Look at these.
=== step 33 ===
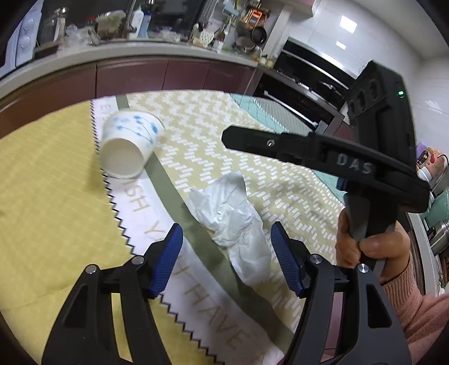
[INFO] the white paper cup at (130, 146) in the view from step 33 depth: 5.8 inches
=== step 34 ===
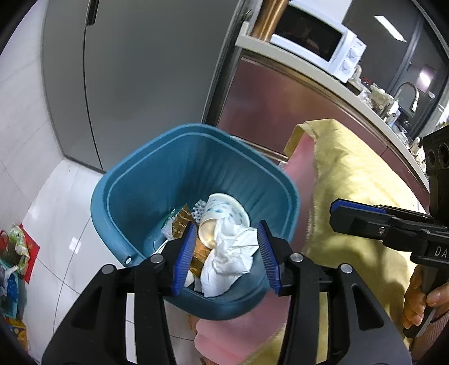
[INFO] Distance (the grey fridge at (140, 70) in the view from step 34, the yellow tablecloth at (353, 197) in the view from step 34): 23.4 inches
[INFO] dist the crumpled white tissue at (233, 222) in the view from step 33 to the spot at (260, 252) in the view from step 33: 1.4 inches
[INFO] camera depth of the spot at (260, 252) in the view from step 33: 5.5 inches
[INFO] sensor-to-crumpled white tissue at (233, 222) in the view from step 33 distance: 5.7 inches
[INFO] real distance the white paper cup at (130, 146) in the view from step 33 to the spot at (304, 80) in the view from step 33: 78.0 inches
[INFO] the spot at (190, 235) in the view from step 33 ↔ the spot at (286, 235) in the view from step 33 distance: 3.7 inches
